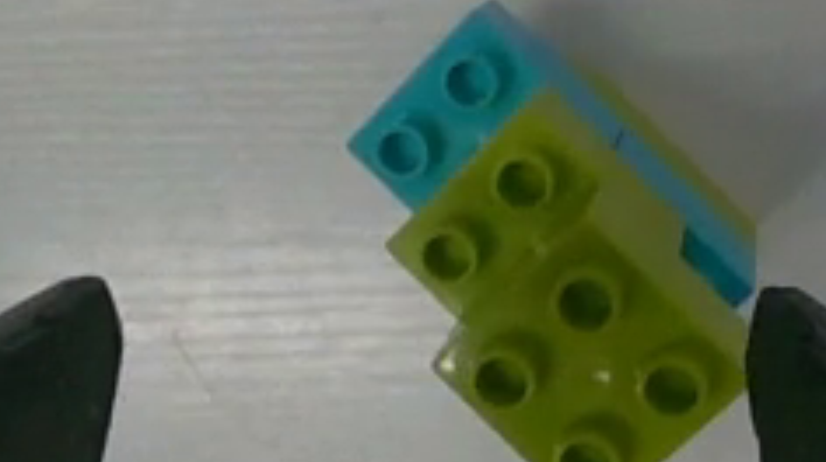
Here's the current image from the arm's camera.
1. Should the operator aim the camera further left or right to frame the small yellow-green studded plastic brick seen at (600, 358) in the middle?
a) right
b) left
a)
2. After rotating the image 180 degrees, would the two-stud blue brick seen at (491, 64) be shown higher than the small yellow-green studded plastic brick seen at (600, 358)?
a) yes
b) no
b)
